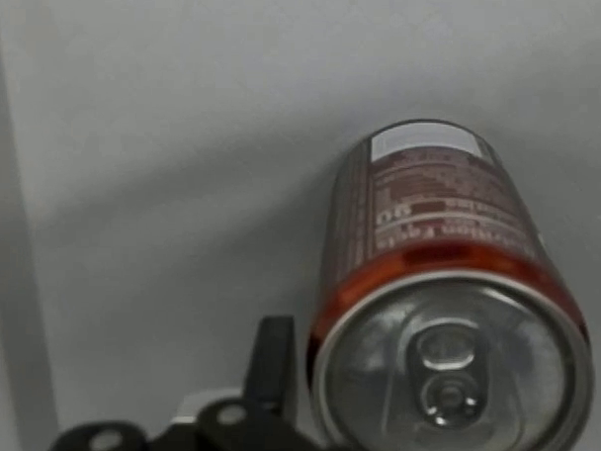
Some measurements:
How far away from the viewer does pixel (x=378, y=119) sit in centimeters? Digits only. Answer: 22.2
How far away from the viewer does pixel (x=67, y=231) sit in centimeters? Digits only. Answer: 24.7
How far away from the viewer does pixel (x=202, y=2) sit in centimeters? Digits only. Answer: 21.4
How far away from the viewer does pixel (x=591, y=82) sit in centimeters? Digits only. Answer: 21.1
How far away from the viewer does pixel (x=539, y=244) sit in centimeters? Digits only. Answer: 14.8
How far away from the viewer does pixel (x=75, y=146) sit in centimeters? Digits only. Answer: 23.5
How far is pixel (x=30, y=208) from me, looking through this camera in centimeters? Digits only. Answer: 24.5
